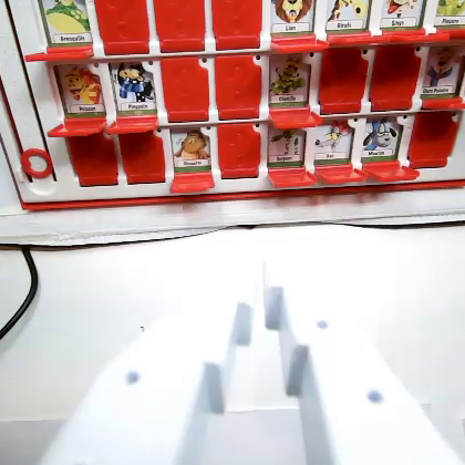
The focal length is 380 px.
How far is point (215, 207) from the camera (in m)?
0.28
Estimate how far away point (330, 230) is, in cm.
28.7
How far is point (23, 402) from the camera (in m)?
0.24
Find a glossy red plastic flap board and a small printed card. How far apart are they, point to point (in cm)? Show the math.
Glossy red plastic flap board: at (121, 2), depth ≈ 21.2 cm
Small printed card: at (64, 11), depth ≈ 21.6 cm
Difference across the image ≈ 3.3 cm
Depth difference = 21.6 - 21.2 = 0.4 cm
Straight-line distance = sqrt(difference across the image^2 + depth difference^2) = sqrt(3.3^2 + 0.4^2) = 3.3 cm
